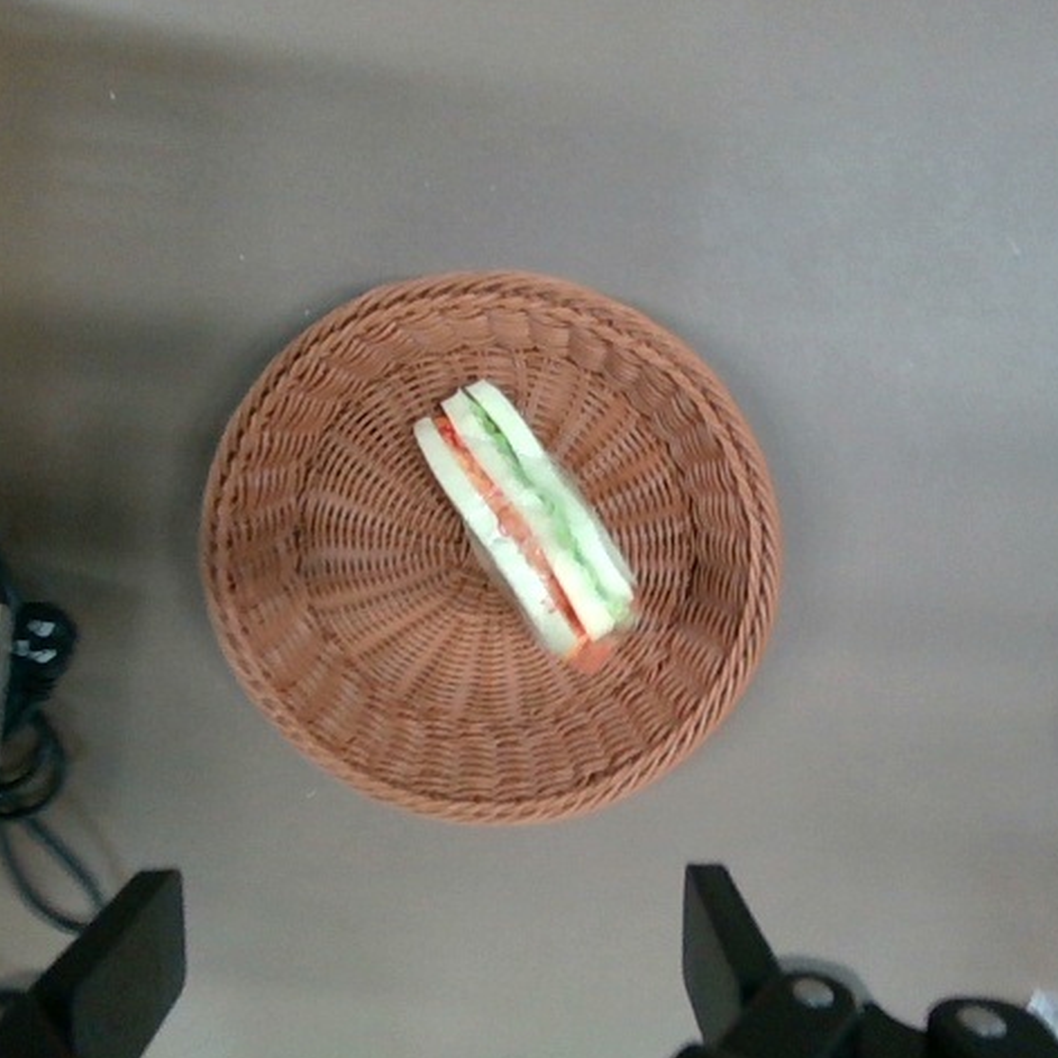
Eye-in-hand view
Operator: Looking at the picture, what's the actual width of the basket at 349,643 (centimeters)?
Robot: 29.1
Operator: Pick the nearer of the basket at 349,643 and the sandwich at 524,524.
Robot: sandwich
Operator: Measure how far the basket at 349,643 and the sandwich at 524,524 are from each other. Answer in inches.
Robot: 6.3
